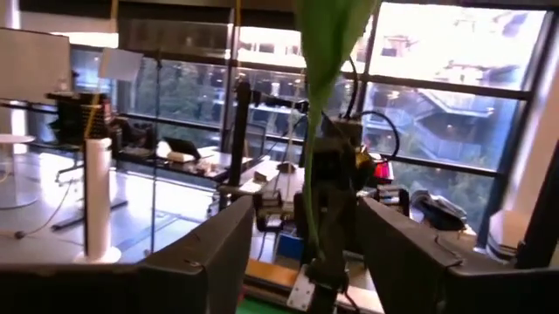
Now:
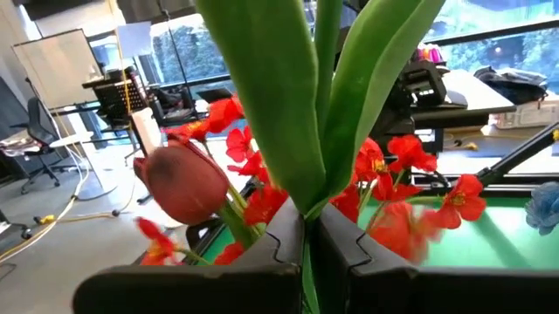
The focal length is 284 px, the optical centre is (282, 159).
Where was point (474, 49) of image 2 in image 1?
[416, 170]
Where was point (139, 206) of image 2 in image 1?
[51, 233]
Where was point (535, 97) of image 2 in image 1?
[456, 227]
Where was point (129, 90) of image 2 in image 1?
[95, 114]
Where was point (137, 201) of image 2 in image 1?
[52, 226]
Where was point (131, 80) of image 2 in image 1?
[101, 106]
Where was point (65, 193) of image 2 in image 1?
out of view
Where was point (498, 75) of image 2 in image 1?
[431, 199]
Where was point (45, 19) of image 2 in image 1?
[36, 14]
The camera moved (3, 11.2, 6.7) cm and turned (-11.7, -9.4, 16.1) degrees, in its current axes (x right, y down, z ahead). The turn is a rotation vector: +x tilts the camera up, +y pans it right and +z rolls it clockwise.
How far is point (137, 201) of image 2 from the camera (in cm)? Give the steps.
Same point in image 1: (52, 226)
Lens distortion: small
With the camera's turn undone = (52, 226) rotated by (11.7, 9.4, -16.1) degrees = (143, 210)
Disparity in y = 210 - 201 = 9 px, too small to triangulate
Depth by eye ≈ 303.1 cm
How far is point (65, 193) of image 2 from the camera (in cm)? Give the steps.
Same point in image 1: out of view, so can't triangulate
Depth by eye ≈ 348.8 cm
